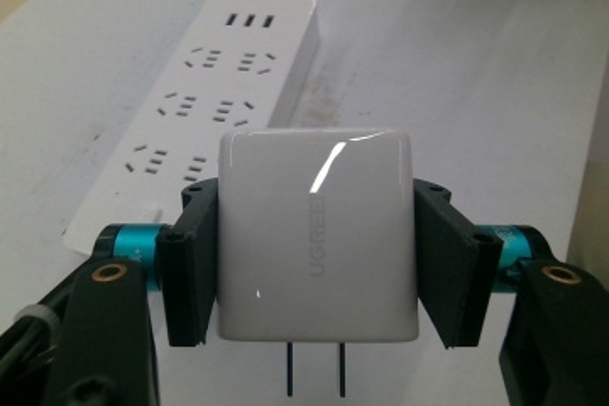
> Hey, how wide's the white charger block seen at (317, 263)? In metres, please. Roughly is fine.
Roughly 0.05 m.
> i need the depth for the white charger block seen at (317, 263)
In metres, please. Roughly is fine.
Depth: 0.09 m.
